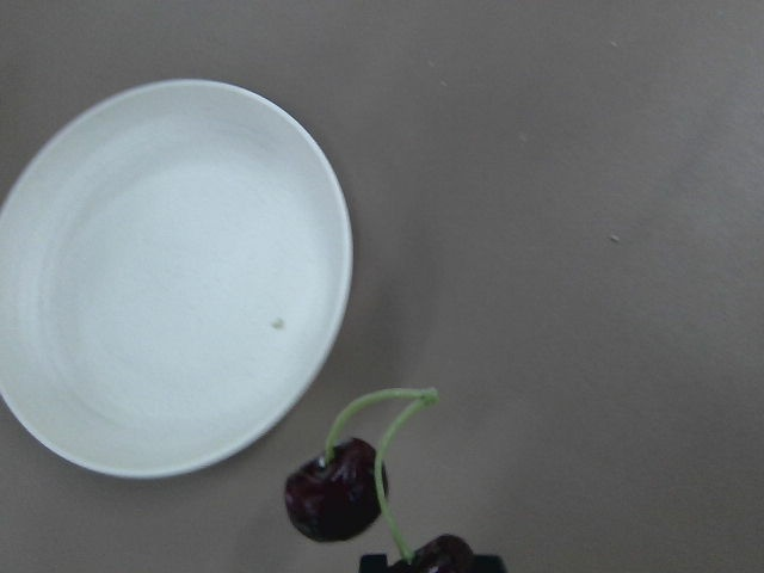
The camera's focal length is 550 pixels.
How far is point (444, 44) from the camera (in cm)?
30.5
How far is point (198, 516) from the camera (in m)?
0.266
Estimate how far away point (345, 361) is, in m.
0.271
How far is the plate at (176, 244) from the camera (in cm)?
27.4
